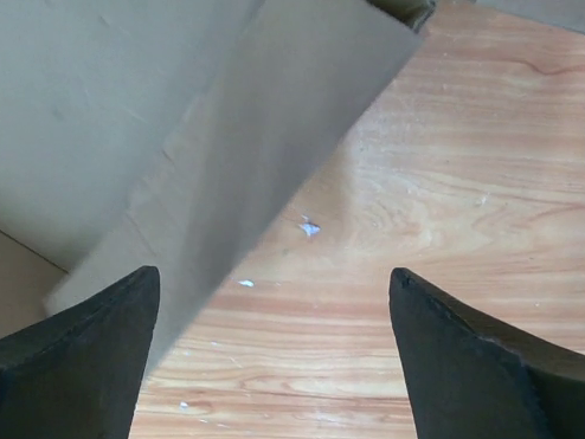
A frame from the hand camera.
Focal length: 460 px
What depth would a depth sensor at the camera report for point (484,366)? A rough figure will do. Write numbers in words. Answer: Eight centimetres
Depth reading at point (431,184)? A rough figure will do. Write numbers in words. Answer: Twenty-two centimetres
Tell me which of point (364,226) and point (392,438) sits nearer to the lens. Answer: Point (364,226)
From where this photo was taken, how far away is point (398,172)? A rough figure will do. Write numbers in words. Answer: Twenty-two centimetres
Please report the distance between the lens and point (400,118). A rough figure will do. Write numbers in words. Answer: Twenty-one centimetres
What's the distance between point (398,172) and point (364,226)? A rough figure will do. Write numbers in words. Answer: Three centimetres
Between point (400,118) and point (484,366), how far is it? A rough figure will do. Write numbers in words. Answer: Fourteen centimetres
